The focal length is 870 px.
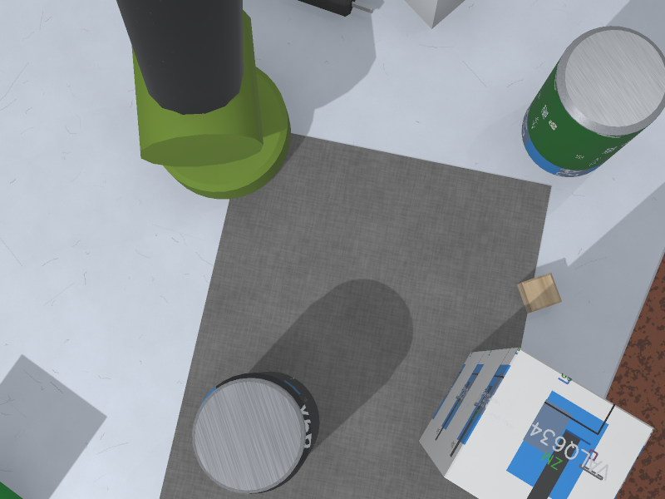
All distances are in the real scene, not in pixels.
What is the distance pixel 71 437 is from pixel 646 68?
1.465ft

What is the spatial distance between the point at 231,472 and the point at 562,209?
11.73 inches

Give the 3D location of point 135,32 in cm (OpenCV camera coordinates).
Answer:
(-8.7, -9.6, 38.4)

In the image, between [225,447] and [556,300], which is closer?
[225,447]

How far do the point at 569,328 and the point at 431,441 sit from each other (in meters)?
0.142

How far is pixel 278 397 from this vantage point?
0.490m

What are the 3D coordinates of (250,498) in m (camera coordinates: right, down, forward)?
(-0.056, 0.171, 0.597)

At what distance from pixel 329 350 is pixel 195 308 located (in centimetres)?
10.0

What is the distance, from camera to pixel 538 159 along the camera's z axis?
60.5 cm

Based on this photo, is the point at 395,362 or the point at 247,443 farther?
the point at 395,362

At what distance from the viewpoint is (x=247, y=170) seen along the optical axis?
591 mm

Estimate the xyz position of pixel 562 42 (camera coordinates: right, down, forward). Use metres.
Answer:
(0.167, -0.150, 0.632)

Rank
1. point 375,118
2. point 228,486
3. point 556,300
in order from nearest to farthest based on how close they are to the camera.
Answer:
1. point 228,486
2. point 556,300
3. point 375,118

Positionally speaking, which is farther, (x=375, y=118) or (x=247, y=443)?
(x=375, y=118)

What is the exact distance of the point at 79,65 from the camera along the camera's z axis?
2.109ft

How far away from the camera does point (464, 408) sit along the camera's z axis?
0.474m

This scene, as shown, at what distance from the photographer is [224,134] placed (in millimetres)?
485

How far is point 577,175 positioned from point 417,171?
111mm

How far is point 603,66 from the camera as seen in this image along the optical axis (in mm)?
503

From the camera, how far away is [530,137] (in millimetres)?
595

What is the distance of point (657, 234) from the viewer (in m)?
0.611

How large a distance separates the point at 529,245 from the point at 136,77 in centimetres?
29.2

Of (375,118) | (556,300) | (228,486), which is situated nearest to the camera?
(228,486)
